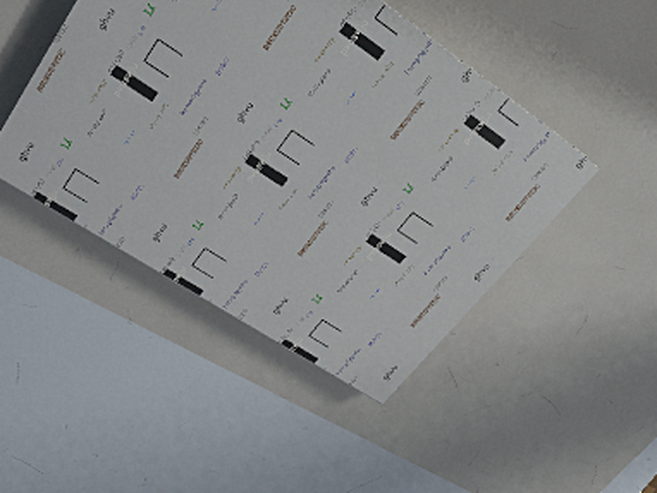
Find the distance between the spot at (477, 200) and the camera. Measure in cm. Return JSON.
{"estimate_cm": 38.1}

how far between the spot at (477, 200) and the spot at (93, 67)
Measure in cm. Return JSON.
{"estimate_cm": 16.6}

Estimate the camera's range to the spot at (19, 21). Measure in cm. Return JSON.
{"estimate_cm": 34.4}

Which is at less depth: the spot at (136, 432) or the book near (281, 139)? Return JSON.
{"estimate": "book near (281, 139)"}

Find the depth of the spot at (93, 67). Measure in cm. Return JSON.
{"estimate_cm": 34.0}

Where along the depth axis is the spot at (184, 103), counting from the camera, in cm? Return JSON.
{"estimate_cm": 35.0}

